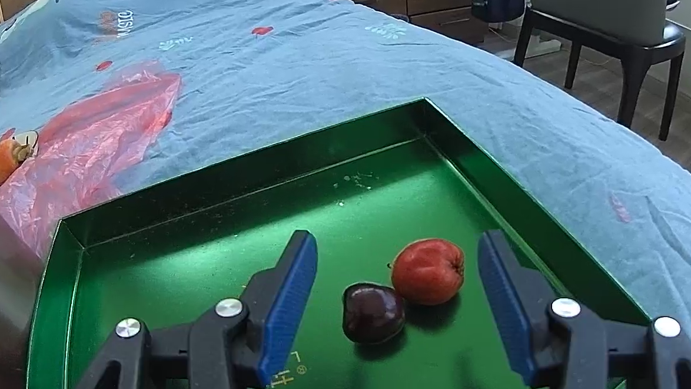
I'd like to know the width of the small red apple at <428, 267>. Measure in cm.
3.2 centimetres
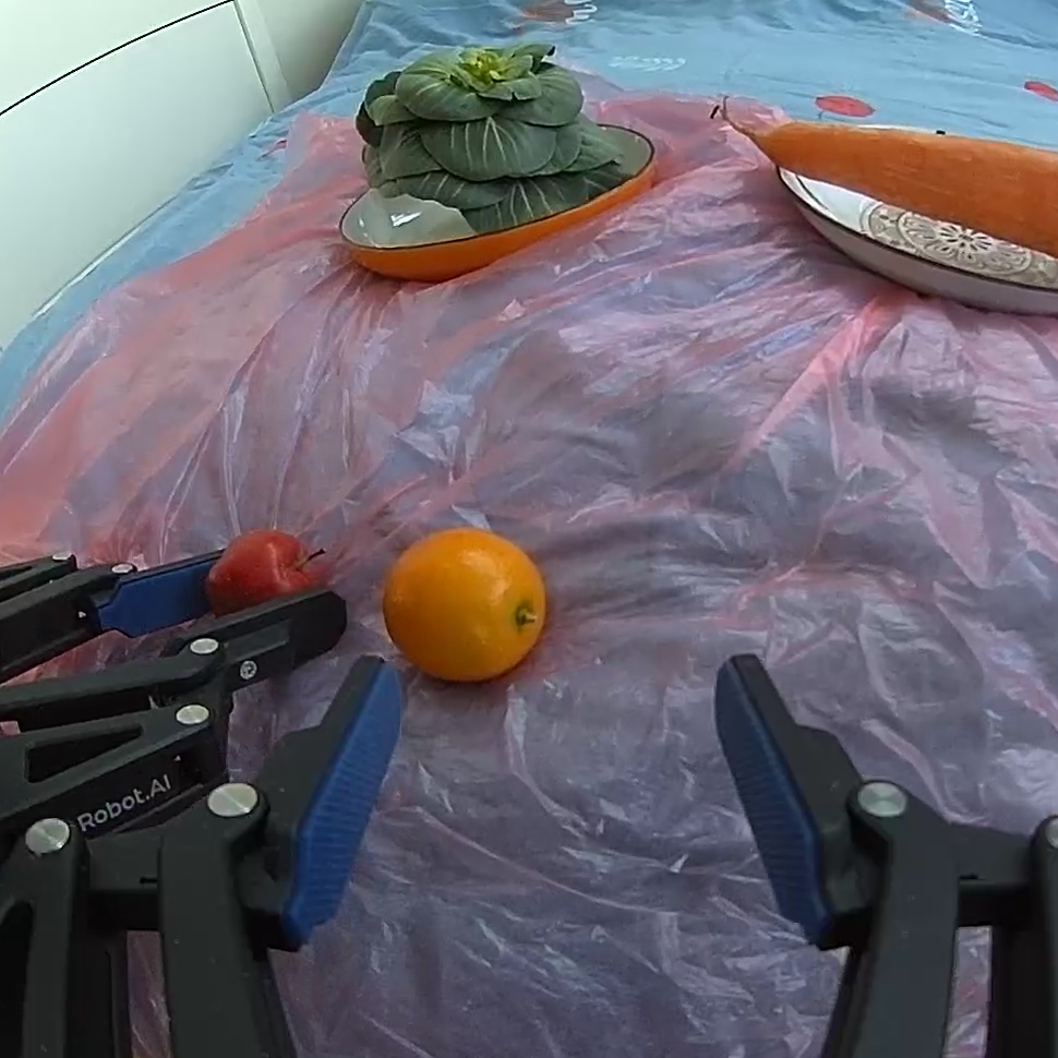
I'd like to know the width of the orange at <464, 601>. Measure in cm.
3.9 centimetres
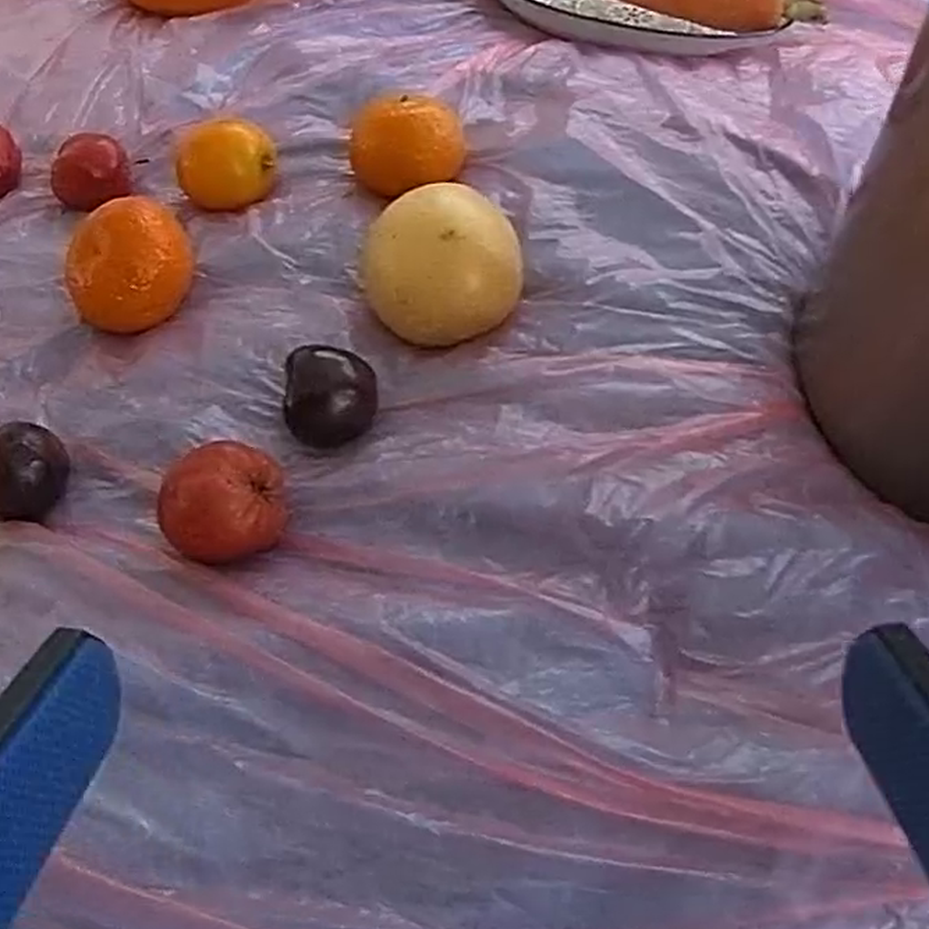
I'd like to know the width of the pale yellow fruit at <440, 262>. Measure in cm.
5.1 centimetres
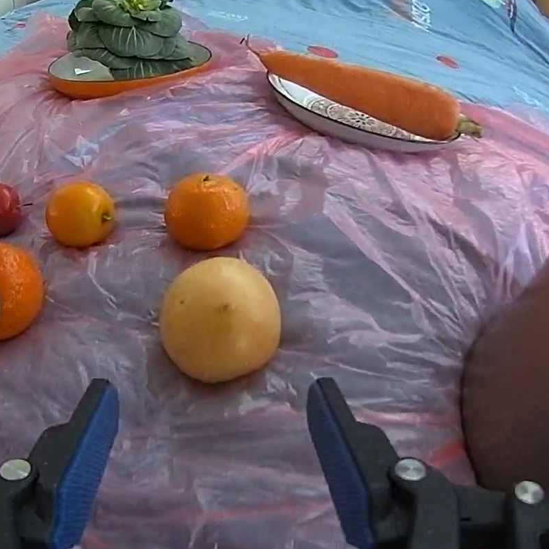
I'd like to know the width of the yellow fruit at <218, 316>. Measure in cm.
5.0 centimetres
